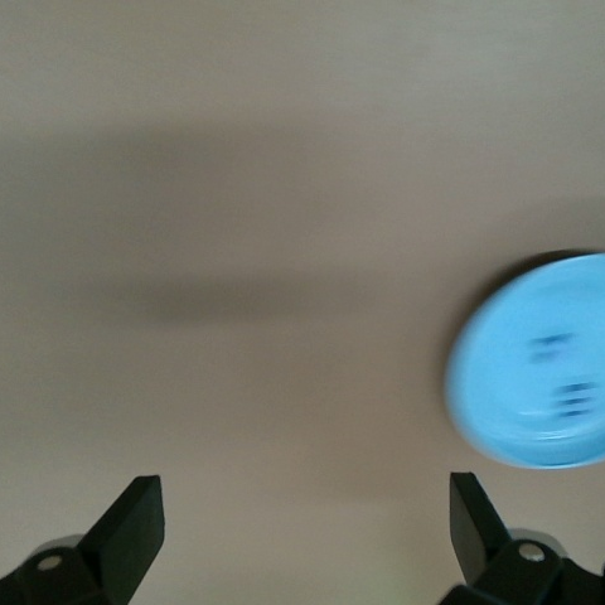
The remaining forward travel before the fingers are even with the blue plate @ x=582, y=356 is 9.4 inches.
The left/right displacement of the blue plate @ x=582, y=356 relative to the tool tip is 8.5 inches right.
